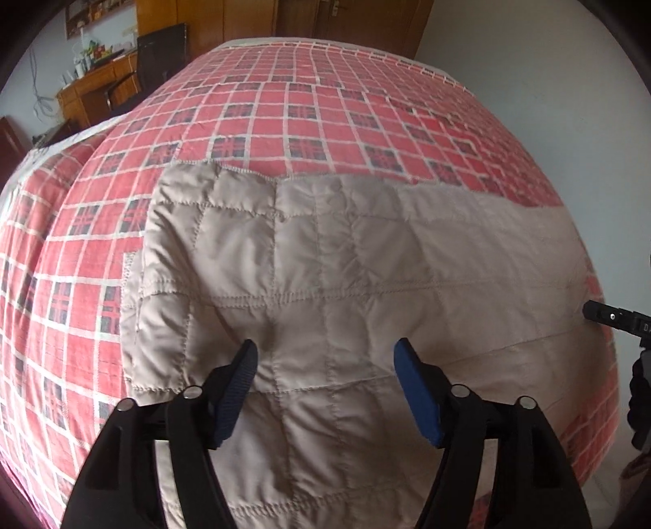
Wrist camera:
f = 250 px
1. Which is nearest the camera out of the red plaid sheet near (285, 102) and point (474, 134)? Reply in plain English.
Looking at the red plaid sheet near (285, 102) and point (474, 134), the camera sits closer to the red plaid sheet near (285, 102).
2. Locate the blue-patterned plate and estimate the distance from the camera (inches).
I can't answer that: there isn't a blue-patterned plate in the photo.
